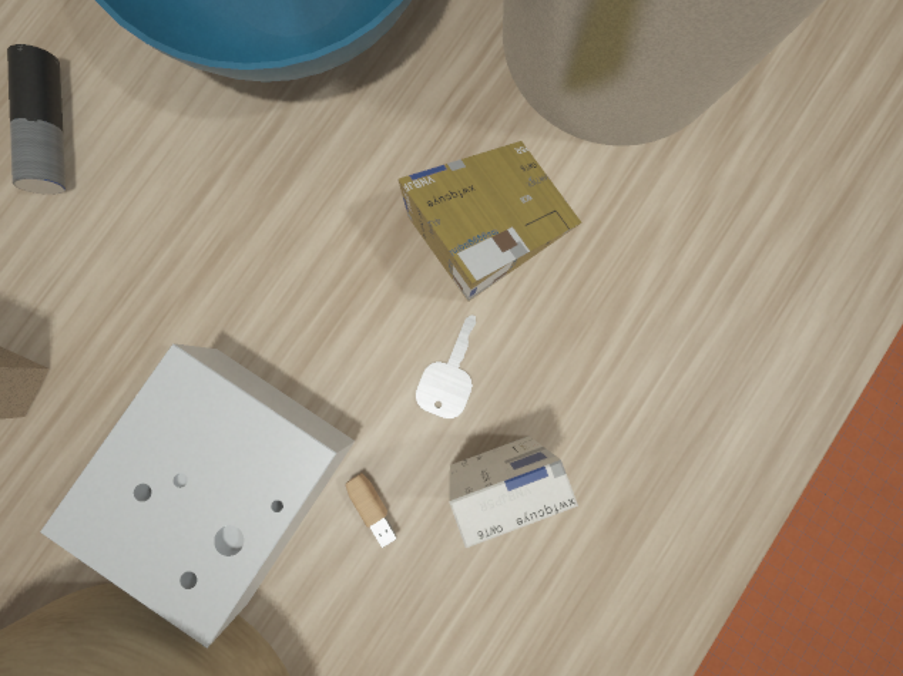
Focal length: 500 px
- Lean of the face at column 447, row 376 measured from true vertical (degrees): 90°
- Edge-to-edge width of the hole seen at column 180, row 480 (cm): 0.6 cm
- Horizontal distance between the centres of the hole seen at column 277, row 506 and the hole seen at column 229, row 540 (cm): 2.4 cm
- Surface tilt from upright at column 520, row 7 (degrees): 3°
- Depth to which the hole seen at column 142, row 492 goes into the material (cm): 1.0 cm
